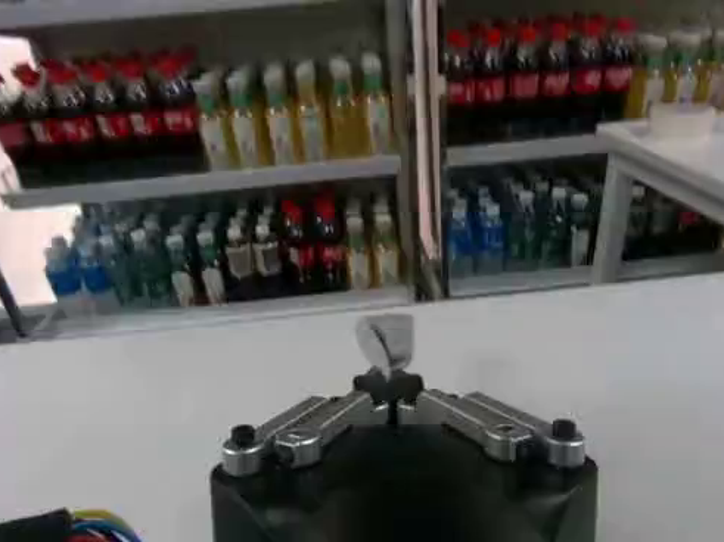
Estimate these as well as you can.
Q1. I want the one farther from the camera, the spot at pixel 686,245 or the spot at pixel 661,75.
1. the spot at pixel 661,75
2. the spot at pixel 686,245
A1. 2

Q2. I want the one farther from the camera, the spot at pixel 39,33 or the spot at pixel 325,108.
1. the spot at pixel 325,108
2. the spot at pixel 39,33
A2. 2

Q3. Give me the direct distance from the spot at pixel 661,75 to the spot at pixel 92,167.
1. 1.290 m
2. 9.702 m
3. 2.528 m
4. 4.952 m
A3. 1

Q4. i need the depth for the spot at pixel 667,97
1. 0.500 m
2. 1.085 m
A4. 2

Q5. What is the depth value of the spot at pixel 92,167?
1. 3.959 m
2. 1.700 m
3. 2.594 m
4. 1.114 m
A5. 4

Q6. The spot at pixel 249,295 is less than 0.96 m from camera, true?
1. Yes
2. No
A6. 2

